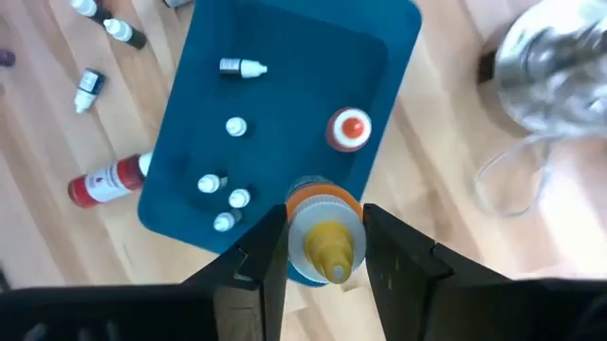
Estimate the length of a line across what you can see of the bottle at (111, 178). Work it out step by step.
Actual size ≈ 3.1 cm
Edge pixels: (107, 167), (119, 196)
Apparent size = √((119 − 107)² + (196 − 167)²) = 31 px
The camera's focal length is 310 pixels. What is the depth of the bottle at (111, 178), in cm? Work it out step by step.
Distance = focal length × actual size ÷ apparent size = 310 × 3.1 ÷ 31 = 31.0 cm
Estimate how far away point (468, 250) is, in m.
0.319
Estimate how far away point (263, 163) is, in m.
0.329
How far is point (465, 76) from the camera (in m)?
0.309
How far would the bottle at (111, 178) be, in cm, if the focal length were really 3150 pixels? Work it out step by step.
Distance = focal length × actual size ÷ apparent size = 3150 × 3.1 ÷ 31 = 315.0 cm
